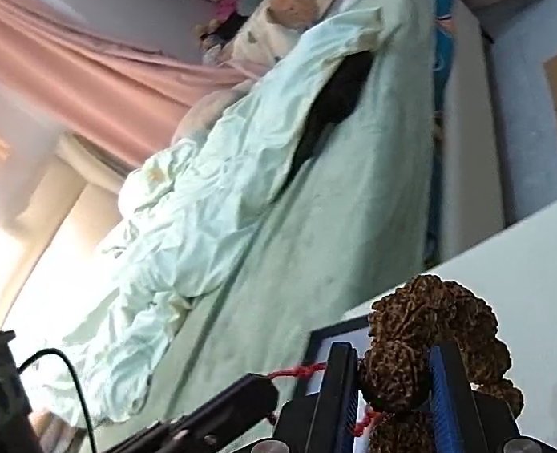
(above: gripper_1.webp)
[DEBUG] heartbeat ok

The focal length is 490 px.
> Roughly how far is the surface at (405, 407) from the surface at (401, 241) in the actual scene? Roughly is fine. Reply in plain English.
0.5 m
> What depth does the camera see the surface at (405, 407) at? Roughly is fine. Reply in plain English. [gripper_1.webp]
Roughly 0.1 m.
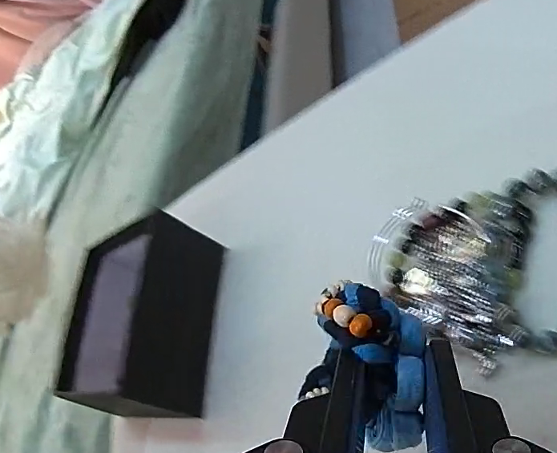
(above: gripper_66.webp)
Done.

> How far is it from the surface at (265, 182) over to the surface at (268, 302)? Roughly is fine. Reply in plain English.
Approximately 0.1 m.
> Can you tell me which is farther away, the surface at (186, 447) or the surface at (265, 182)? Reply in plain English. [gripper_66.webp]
The surface at (265, 182) is deeper.
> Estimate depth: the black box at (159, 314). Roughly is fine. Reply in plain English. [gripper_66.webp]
It's roughly 0.3 m from the lens.
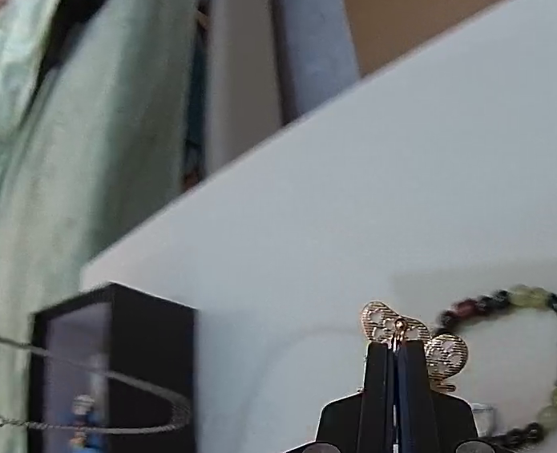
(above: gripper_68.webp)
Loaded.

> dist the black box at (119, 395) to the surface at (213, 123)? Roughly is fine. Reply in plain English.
About 0.5 m apart.
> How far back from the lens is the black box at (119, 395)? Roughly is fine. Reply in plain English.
That's 0.2 m.
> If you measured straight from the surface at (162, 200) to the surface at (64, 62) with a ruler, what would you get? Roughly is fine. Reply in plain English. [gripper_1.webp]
About 1.1 m.
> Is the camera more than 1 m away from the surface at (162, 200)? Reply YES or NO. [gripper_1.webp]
YES
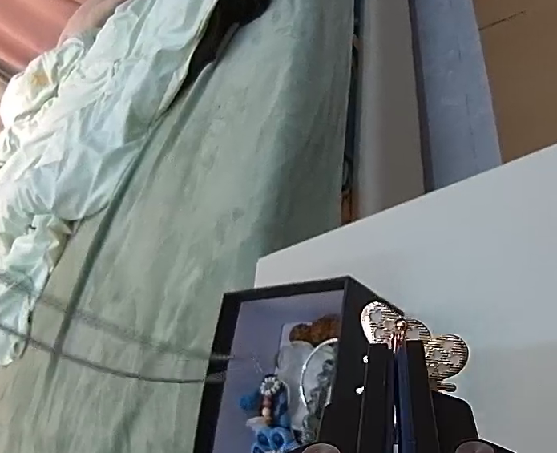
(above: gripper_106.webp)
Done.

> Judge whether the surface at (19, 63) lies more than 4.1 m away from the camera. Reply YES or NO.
NO
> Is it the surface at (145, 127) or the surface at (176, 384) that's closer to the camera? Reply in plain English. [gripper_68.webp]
Going with the surface at (176, 384).
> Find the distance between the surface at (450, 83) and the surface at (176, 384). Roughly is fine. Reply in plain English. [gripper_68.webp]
approx 0.2 m
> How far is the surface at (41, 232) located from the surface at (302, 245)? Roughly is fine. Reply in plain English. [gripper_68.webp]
Straight line: 0.4 m.
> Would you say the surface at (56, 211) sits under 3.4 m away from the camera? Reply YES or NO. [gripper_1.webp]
YES
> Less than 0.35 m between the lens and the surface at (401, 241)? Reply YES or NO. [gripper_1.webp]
NO
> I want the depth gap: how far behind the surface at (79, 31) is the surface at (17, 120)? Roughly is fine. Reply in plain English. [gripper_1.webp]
Roughly 0.5 m farther from the camera.
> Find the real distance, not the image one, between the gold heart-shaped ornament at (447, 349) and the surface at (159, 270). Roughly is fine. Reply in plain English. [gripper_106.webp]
Best guess: 0.4 m.
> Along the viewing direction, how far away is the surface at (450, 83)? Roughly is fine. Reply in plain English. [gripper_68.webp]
About 0.2 m from the camera.
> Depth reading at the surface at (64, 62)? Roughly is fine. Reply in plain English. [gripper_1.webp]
Its depth is about 2.1 m.
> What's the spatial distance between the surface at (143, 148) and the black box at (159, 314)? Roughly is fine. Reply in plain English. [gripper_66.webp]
Looks like 0.3 m.
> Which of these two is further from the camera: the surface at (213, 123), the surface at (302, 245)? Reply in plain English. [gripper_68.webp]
Farther: the surface at (213, 123)
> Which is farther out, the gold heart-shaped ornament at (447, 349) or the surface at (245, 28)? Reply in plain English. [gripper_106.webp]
I think the surface at (245, 28).
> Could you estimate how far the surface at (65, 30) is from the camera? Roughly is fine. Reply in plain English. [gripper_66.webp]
Approximately 1.6 m.
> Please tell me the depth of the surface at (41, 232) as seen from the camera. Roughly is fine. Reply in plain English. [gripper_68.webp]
Around 0.5 m.
